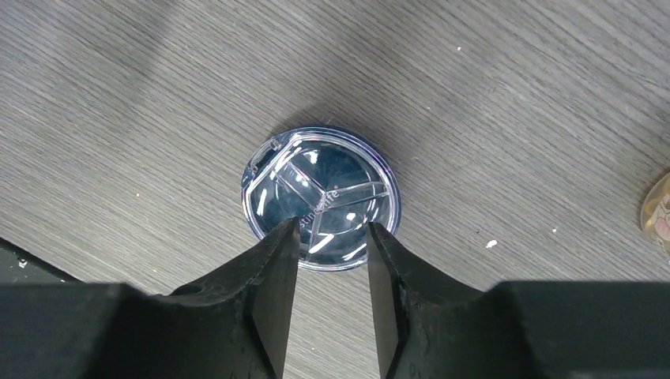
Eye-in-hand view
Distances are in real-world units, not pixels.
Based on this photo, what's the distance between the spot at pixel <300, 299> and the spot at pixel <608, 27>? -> 196 millimetres
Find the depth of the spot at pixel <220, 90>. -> 159 millimetres
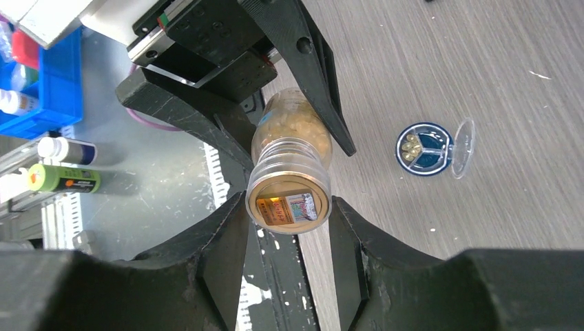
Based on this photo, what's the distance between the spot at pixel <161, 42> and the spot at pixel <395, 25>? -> 406 millimetres
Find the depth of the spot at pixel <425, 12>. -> 439 millimetres
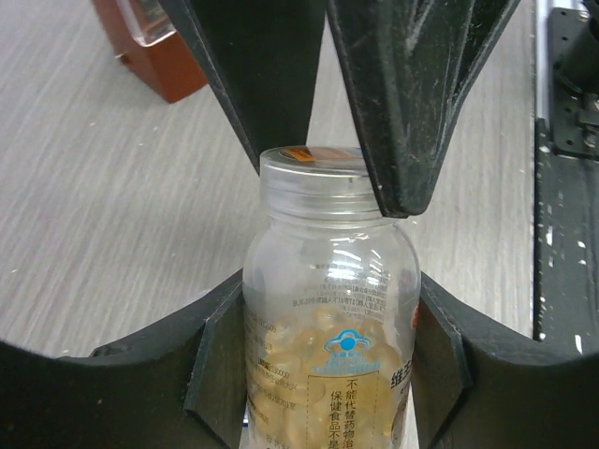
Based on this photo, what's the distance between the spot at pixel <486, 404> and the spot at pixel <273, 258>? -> 57 millimetres
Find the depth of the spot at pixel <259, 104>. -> 110 millimetres
